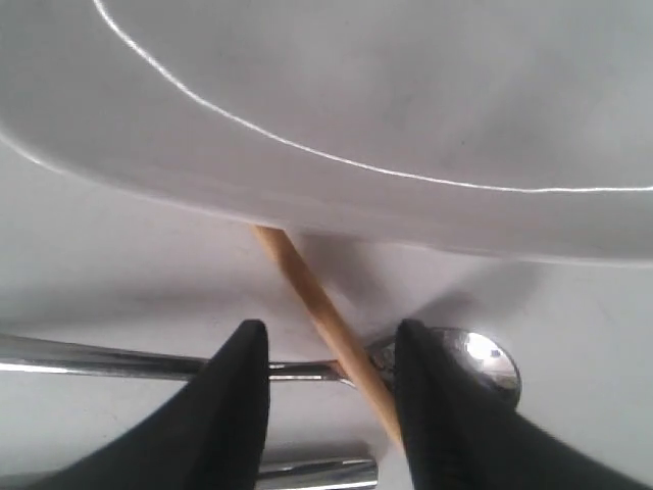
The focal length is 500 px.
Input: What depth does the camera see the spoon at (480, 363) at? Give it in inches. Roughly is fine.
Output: 6 in.
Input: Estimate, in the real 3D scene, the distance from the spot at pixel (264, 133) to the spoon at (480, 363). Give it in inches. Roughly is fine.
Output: 4 in.
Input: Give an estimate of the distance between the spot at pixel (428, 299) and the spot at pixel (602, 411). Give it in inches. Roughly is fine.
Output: 3 in.
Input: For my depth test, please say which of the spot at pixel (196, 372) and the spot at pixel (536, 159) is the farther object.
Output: The spot at pixel (536, 159).
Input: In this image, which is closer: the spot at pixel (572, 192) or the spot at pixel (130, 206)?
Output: The spot at pixel (130, 206).
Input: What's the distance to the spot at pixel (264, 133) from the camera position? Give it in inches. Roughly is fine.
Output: 5 in.
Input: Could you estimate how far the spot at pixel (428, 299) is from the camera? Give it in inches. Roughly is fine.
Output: 6 in.
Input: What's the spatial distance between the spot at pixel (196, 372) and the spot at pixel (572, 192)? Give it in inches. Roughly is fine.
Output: 5 in.
